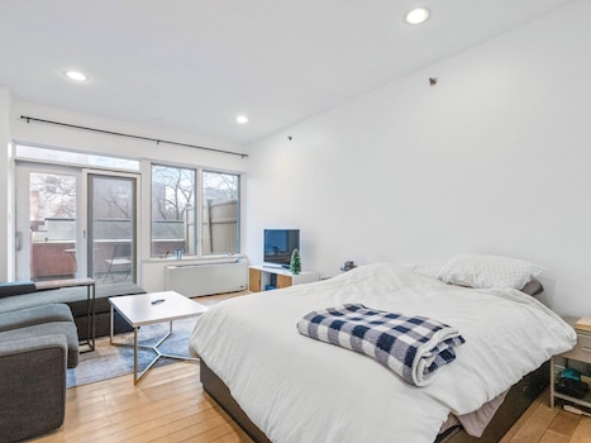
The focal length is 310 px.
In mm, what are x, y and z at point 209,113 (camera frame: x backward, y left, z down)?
(-4386, 1176, -1490)

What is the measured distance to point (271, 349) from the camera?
146cm

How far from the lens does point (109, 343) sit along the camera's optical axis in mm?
3135

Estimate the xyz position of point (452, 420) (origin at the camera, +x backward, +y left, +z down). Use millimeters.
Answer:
(-1119, -608, 770)

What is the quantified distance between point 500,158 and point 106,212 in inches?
198

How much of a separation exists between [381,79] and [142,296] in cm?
339

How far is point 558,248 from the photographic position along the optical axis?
86.6 inches

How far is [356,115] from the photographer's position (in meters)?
3.83

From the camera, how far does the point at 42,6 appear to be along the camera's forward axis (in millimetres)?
2359

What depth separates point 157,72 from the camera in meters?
3.29

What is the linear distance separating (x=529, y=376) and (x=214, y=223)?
4978 mm

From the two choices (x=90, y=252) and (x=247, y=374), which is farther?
(x=90, y=252)

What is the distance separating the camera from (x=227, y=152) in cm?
569

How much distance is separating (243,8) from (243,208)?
155 inches

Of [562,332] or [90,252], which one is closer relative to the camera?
[562,332]

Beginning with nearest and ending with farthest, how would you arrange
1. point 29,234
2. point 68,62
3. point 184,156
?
1. point 68,62
2. point 29,234
3. point 184,156

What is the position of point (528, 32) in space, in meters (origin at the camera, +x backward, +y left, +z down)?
(-2.42, -1.87, -1.51)

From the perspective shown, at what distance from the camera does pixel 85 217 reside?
448 centimetres

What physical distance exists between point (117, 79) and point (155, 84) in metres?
0.36

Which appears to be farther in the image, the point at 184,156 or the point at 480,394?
the point at 184,156

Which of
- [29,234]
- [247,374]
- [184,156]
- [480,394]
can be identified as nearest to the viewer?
[480,394]

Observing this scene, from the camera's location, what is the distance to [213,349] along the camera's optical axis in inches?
74.2

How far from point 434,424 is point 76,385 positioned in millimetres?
2543
